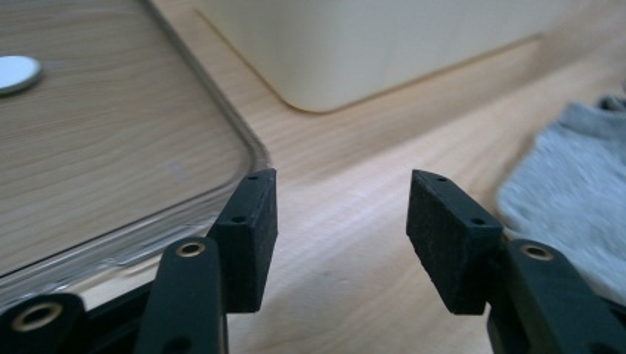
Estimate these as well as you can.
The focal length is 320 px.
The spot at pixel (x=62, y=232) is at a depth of 12.8cm.
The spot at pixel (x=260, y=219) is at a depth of 7.9cm.
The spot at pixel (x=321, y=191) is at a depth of 15.6cm.
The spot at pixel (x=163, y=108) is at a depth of 18.2cm.
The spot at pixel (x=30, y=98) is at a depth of 17.7cm.
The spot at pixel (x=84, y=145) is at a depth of 15.9cm.
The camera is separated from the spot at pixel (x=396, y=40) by 17.7cm.
